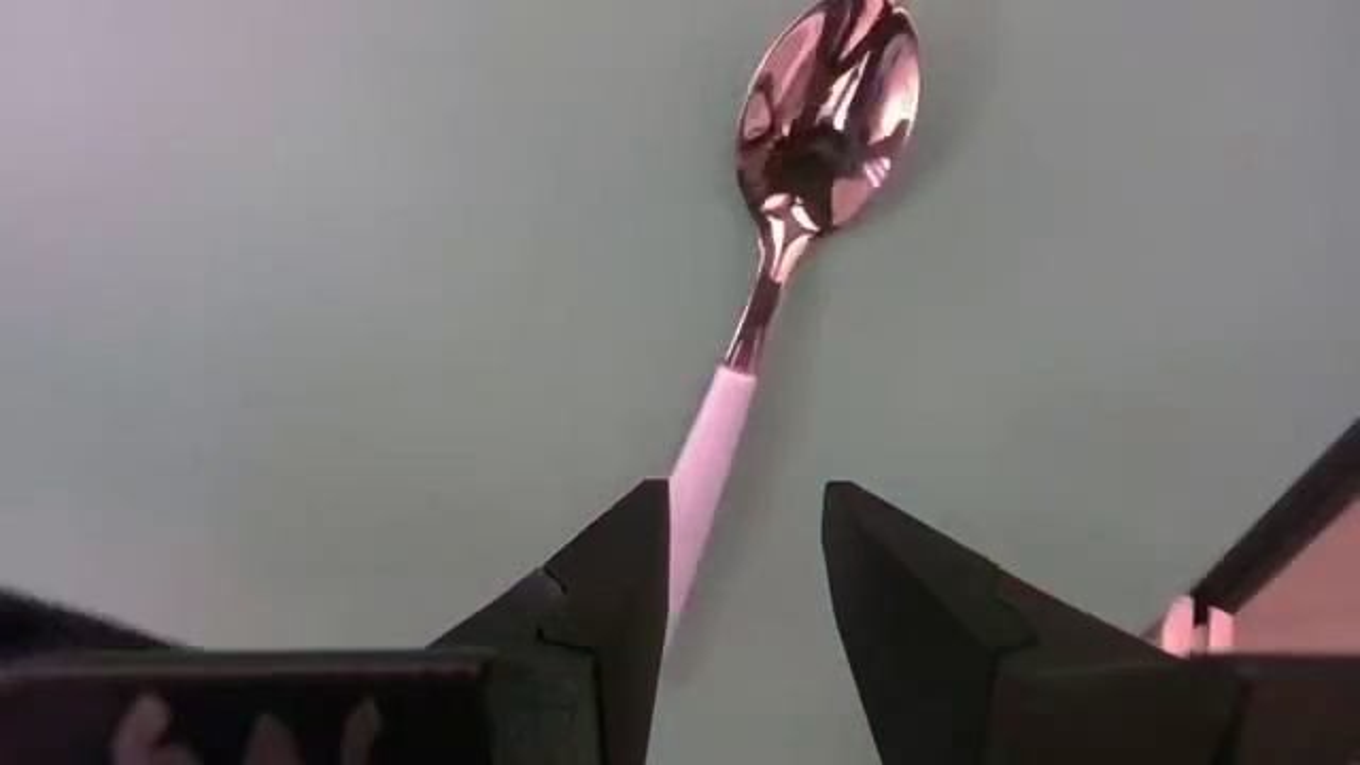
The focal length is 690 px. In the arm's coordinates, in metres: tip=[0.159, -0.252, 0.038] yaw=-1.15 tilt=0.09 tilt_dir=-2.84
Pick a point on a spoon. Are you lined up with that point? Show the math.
Spoon: pixel (759, 287)
Where the gripper would land: (736, 397)
Gap right in the picture ≈ 0.004 m
Gap up in the picture ≈ 0.024 m
Picture right, in the arm's axes = (cos(yaw), sin(yaw)) = (cos(-1.15), sin(-1.15)) = (0.408, -0.913)
Picture up, in the arm's axes = (-sin(yaw), cos(yaw)) = (0.913, 0.408)
Move = gap right × picture right + gap up × picture up = 0.004 × (0.408, -0.913) + 0.024 × (0.913, 0.408) = (0.024, 0.006) m
New position = tip + move = (0.159, -0.252) + (0.024, 0.006) = (0.183, -0.246) m
Distance to move = √(0.024² + 0.006²) = 0.025 m
Lined up (within 0.02 m)? 0.025 ≥ 0.02, so no
